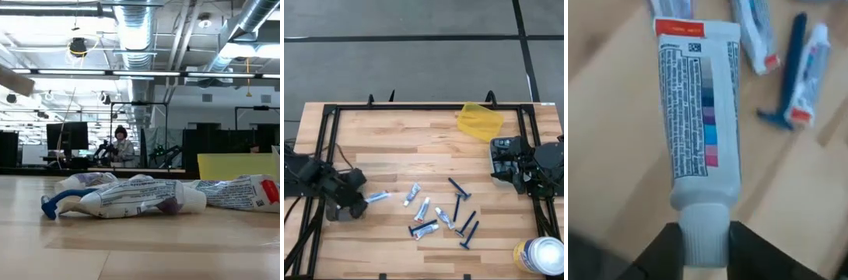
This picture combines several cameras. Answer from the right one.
I need the width of the small white squeeze tube at (699, 114).
Answer:
Best guess: 0.029 m.
